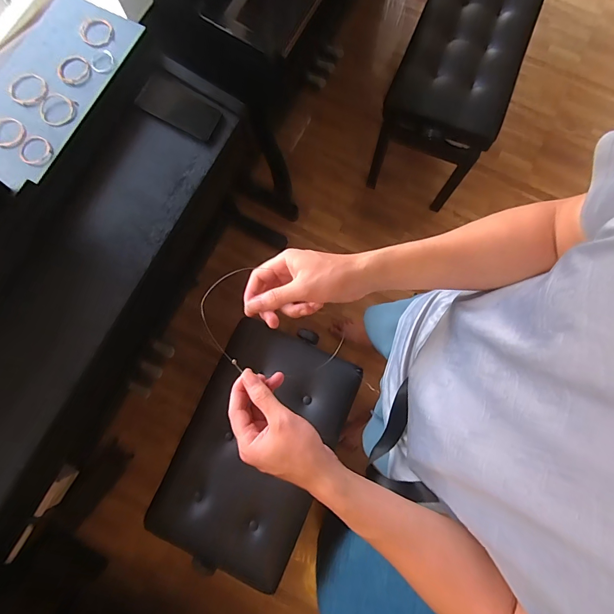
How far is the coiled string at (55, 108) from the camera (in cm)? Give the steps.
Edges: (39, 110), (77, 110)
Physical span ~ 7.0 cm
Span in the image = 77 - 39 = 38 px
Focal length ~ 360 px
Depth = focal length * physical span / span in the image = 360 * 7.0 / 38 = 66.3 cm
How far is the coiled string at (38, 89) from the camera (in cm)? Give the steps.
Edges: (8, 90), (48, 90)
Physical span ~ 7.6 cm
Span in the image = 48 - 8 = 40 px
Depth = focal length * physical span / span in the image = 360 * 7.6 / 40 = 68.4 cm
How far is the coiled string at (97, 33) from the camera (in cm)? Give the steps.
Edges: (79, 32), (114, 32)
Physical span ~ 6.8 cm
Span in the image = 114 - 79 = 35 px
Depth = focal length * physical span / span in the image = 360 * 6.8 / 35 = 69.9 cm
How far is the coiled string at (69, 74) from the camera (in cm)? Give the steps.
Edges: (57, 70), (91, 70)
Physical span ~ 6.4 cm
Span in the image = 91 - 57 = 34 px
Depth = focal length * physical span / span in the image = 360 * 6.4 / 34 = 67.8 cm
